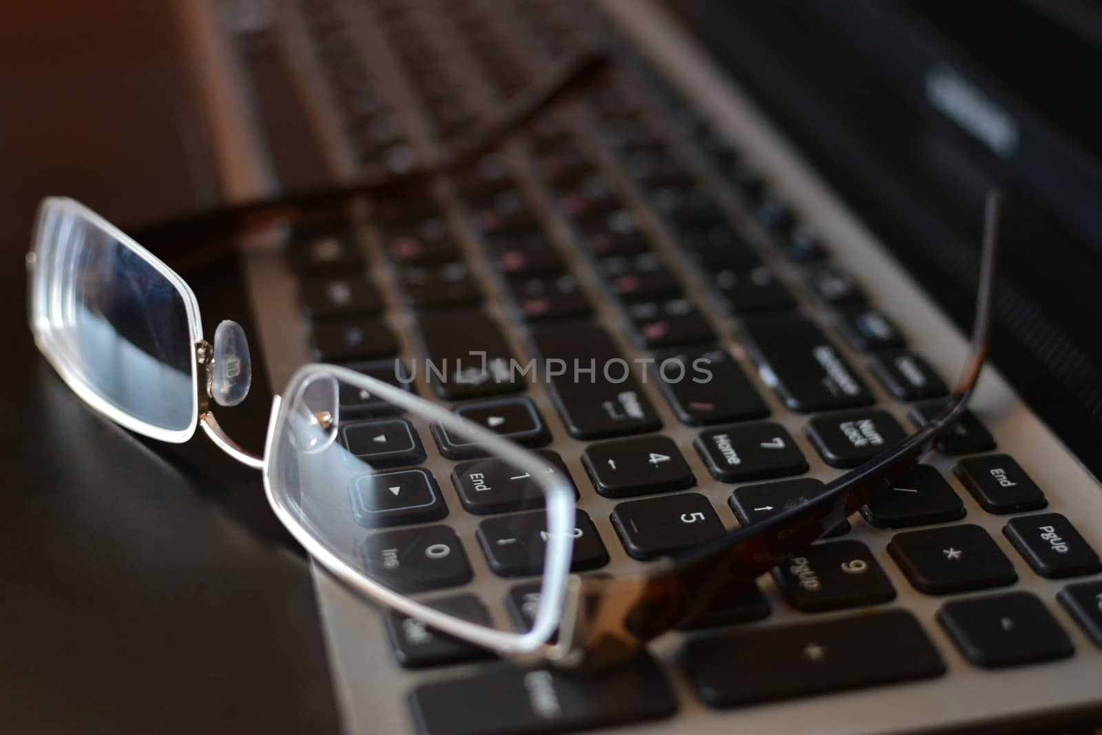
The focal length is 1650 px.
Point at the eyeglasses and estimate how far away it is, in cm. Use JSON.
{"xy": [372, 452], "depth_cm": 21.5}
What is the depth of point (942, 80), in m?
0.300
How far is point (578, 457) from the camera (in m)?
0.221
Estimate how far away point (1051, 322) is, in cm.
25.6
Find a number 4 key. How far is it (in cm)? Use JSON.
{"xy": [637, 466], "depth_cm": 21.7}
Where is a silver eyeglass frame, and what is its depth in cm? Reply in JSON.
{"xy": [269, 457], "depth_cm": 21.3}
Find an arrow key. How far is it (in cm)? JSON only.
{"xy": [496, 421], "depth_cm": 22.6}
